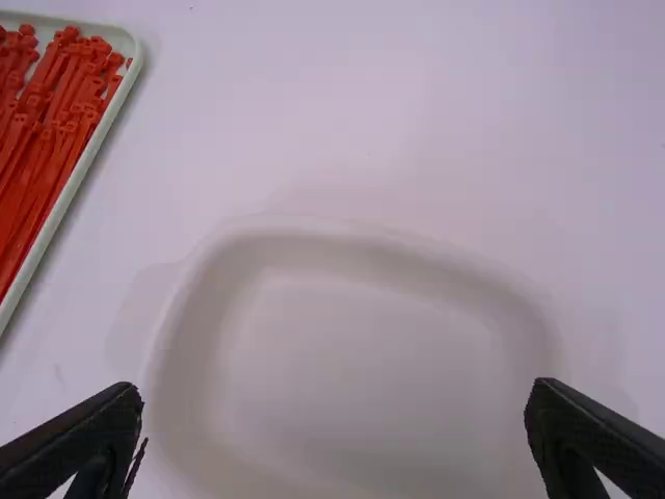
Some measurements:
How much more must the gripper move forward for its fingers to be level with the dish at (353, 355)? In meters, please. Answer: Around 0.104 m forward.
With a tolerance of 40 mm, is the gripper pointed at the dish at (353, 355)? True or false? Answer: False.
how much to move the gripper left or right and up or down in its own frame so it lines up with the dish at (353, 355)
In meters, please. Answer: Move the gripper 0.010 m right and 0.072 m down.
